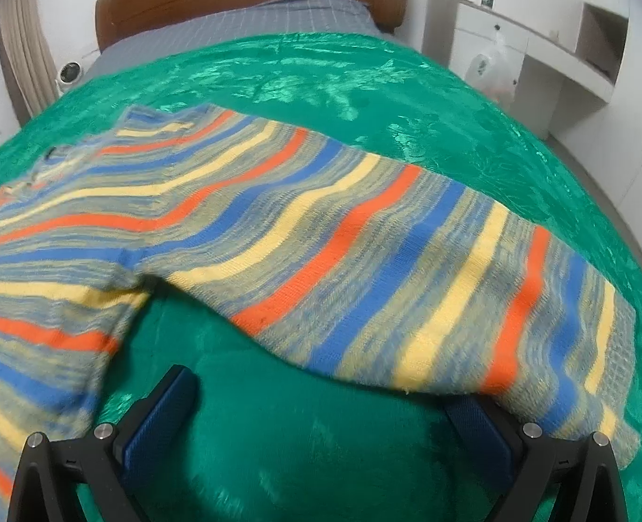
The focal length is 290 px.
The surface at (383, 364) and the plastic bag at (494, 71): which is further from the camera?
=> The plastic bag at (494, 71)
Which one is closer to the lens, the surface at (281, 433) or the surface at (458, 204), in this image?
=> The surface at (281, 433)
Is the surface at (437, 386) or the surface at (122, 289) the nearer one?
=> The surface at (437, 386)
